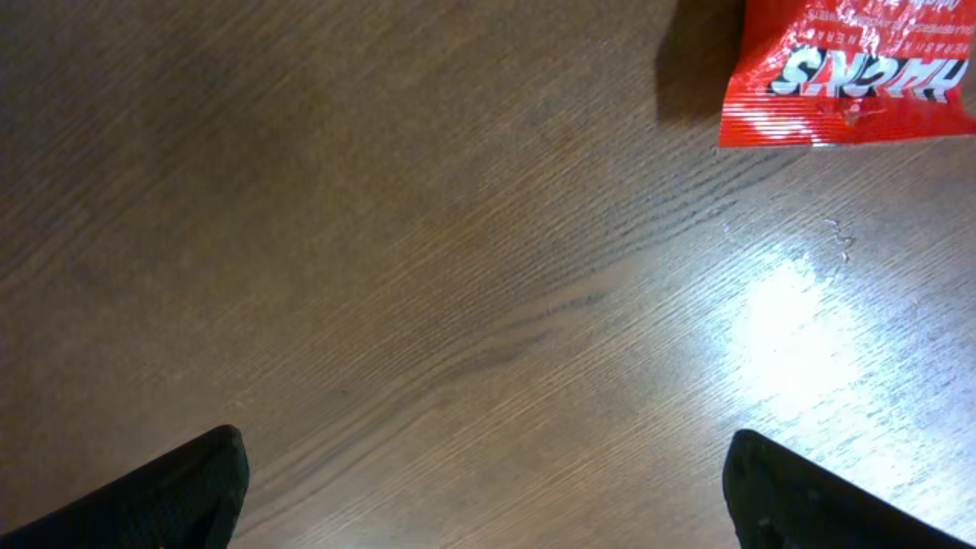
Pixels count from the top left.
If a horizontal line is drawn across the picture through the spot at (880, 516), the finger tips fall above it.
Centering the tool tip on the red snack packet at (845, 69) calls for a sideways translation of 6in to the right.
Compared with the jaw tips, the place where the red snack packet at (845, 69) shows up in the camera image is higher.
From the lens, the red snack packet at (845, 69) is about 8in away.
